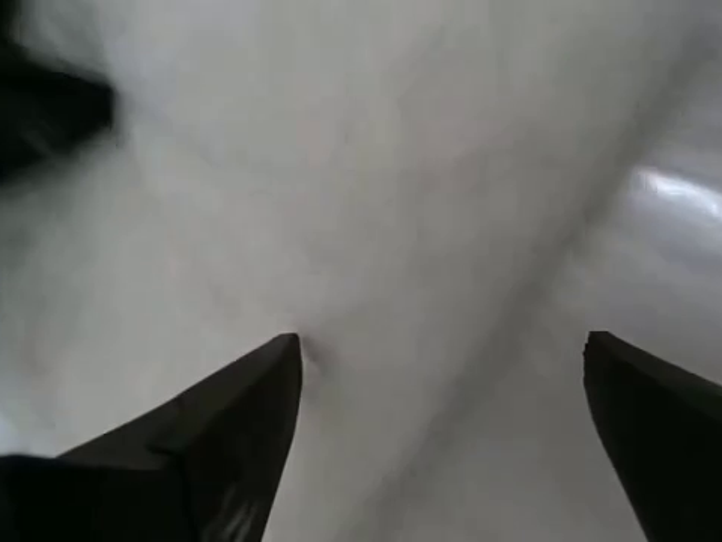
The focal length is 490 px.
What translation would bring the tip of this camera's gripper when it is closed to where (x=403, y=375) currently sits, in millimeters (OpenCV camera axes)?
(-5, 13, 40)

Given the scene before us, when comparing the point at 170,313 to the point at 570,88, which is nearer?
the point at 570,88

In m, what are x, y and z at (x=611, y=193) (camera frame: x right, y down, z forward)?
(0.064, -0.020, 0.120)

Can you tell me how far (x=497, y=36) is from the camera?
13.7cm

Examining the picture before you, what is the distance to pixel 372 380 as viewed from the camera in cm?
15.4

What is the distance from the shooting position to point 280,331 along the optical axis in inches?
6.80

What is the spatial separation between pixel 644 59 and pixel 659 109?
14mm

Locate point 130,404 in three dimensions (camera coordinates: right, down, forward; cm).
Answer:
(-9.8, 5.7, 21.2)

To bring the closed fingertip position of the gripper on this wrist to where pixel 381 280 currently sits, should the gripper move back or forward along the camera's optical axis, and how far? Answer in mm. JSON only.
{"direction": "forward", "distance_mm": 45}

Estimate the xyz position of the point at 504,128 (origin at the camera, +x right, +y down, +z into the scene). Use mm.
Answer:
(41, -40, 135)

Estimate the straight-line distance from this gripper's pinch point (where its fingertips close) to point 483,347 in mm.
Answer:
32

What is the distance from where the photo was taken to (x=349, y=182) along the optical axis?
16.0 cm

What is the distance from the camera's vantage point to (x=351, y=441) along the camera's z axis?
0.157 meters

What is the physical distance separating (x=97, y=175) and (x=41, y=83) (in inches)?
1.64

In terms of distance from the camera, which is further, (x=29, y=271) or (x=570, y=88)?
(x=29, y=271)

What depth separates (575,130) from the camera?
125 millimetres

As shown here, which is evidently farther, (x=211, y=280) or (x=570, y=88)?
(x=211, y=280)

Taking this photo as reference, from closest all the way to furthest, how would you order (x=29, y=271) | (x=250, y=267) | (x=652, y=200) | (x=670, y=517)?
1. (x=670, y=517)
2. (x=652, y=200)
3. (x=250, y=267)
4. (x=29, y=271)

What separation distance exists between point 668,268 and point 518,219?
0.039 meters

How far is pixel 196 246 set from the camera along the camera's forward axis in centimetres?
19.4

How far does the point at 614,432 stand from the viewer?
0.307 feet

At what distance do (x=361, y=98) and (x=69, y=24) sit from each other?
0.166 metres

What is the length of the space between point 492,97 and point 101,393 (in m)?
0.203

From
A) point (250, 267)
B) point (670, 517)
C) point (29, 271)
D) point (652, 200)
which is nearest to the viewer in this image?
point (670, 517)

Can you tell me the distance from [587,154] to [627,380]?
0.063m

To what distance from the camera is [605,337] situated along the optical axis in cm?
10.1

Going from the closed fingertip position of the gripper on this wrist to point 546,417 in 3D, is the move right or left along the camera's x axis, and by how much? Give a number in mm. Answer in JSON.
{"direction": "right", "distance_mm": 31}
